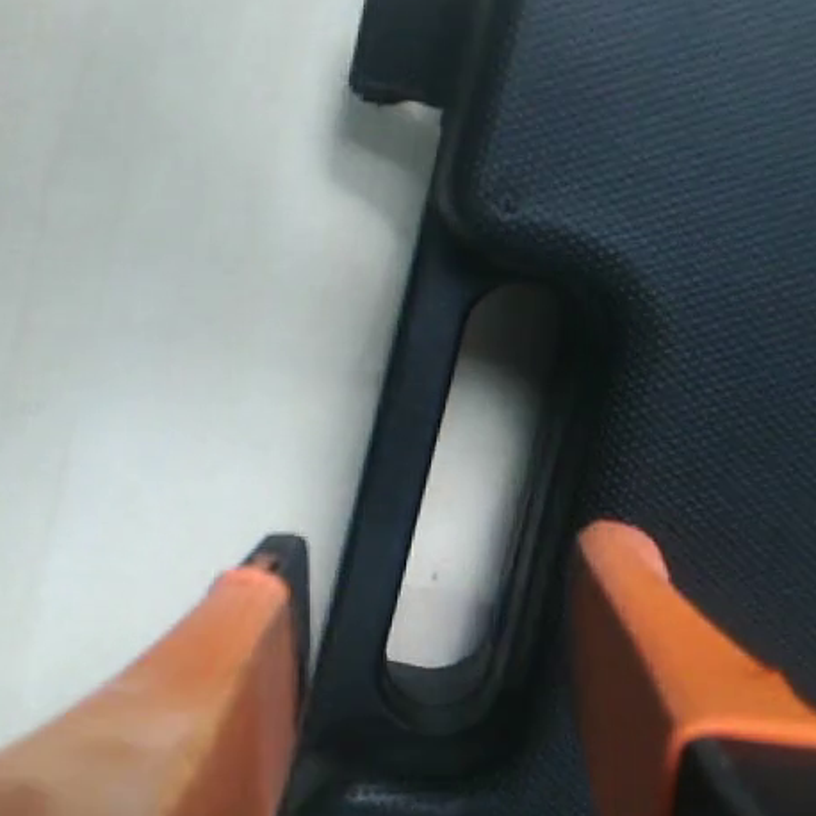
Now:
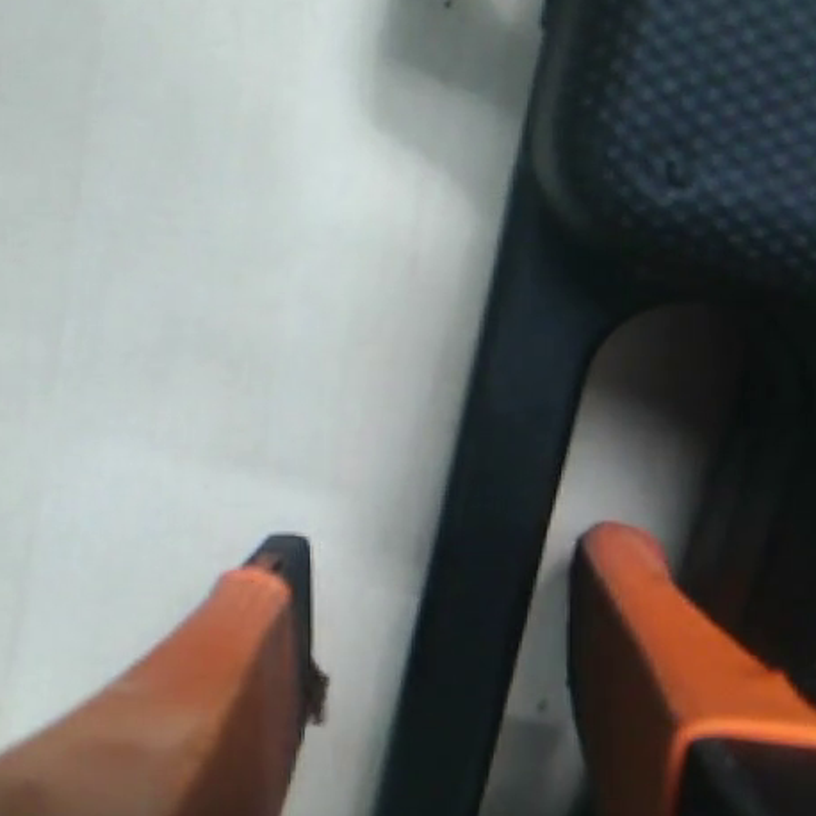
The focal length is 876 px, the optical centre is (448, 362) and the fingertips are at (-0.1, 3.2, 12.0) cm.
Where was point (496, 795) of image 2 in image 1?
[401, 639]
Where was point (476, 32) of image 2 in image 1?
[399, 127]
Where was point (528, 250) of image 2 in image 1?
[431, 253]
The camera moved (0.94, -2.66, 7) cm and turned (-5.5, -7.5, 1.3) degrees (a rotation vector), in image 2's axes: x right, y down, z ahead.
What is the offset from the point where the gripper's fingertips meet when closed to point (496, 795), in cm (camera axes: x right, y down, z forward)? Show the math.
Same point in image 1: (401, 639)
Lens distortion: small
Corrected for the turn = (401, 639) rotated by (5.5, 7.5, -1.3) degrees = (521, 549)
Parallax in y = 549 - 795 = -246 px
Pixels from centre = 549 - 362 = 187 px
Depth = (focal length * move down - pixels from centre * move ahead) / parallax = (876 * (-2.66) - 187 * 7) / (-246) = (-2330.16 - 1309) / (-246) = -3639.16 / (-246) = 14.8 cm
Right of the camera = (x - centre x) * depth / focal length = (496 - 448) * 14.8 / 876 = 0.8 cm
Down from the camera = (y - centre y) * depth / focal length = (795 - 362) * 14.8 / 876 = 7.3 cm
From the fingertips = (right, down, depth) - fingertips = (0.8, 7.3, 14.8) - (-0.1, 3.2, 12.0) = (0.9, 4.1, 2.8) cm
Between the fingers? no
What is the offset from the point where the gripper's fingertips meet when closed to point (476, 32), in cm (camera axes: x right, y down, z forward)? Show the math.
Same point in image 1: (399, 127)
Lens distortion: small
Corrected for the turn = (399, 127) rotated by (5.5, 7.5, -1.3) degrees = (508, 34)
Parallax in x = 508 - 476 = 32 px
Pixels from centre = 508 - 448 = 60 px
Depth = (focal length * move right - pixels from centre * move ahead) / parallax = (876 * 0.94 - 60 * 7) / 32 = (823.44 - 420) / 32 = 403.44 / 32 = 12.6 cm
Right of the camera = (x - centre x) * depth / focal length = (476 - 448) * 12.6 / 876 = 0.4 cm
Down from the camera = (y - centre y) * depth / focal length = (32 - 362) * 12.6 / 876 = -4.7 cm
From the fingertips = (right, down, depth) - fingertips = (0.4, -4.7, 12.6) - (-0.1, 3.2, 12.0) = (0.5, -7.9, 0.6) cm
Between the fingers? no
